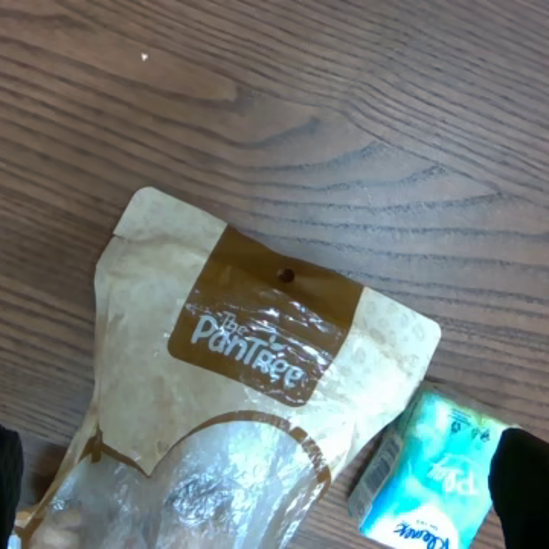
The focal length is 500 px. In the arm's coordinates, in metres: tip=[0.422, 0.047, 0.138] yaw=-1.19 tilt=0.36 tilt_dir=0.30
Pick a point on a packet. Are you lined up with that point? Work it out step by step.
Packet: at (261, 359)
Spot straight below the gripper: (241, 326)
Offset right in the picture ≈ 0.009 m
Offset up in the picture ≈ -0.015 m
Picture right, in the arm's axes = (cos(yaw), sin(yaw)) = (cos(-1.19), sin(-1.19)) = (0.372, -0.928)
Picture up, in the arm's axes = (-sin(yaw), cos(yaw)) = (0.928, 0.372)
Move = offset right * picture right + offset up * picture up = 0.009 * (0.372, -0.928) + (-0.015) * (0.928, 0.372) = (-0.011, -0.014) m
New position = tip + move = (0.422, 0.047) + (-0.011, -0.014) = (0.411, 0.033) m
Distance to move = sqrt((-0.011)^2 + (-0.014)^2) = 0.018 m
Lined up (within 0.02 m)? 0.018 < 0.02, so yes
